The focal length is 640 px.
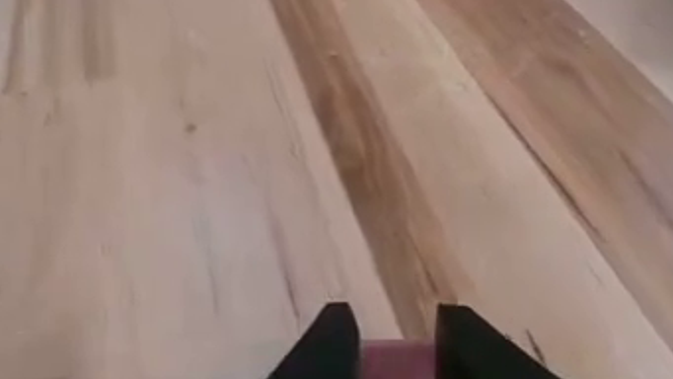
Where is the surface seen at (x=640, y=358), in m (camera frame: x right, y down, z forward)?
(0.051, 0.029, 0.108)

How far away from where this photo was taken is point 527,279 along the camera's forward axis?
12.0cm

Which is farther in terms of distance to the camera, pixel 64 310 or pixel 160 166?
pixel 160 166

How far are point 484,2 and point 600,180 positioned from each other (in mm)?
78

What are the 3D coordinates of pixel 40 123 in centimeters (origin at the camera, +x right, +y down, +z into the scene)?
(-6.9, -1.5, 14.9)

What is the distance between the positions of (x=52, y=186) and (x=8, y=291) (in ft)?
0.09

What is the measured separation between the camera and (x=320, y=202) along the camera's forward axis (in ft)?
0.45

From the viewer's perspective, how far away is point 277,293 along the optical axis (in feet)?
0.39

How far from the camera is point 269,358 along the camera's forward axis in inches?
4.32

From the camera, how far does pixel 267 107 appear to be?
0.515 feet

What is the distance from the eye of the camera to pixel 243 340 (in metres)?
0.11

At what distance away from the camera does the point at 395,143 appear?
148mm

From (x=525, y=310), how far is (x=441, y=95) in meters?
0.06

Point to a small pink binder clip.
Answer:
(397,372)

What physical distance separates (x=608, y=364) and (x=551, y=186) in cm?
4.3

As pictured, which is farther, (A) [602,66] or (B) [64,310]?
(A) [602,66]

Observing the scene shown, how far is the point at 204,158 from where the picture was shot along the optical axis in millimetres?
144

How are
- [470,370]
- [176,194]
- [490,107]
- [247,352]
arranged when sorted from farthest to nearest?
[490,107] > [176,194] > [247,352] > [470,370]
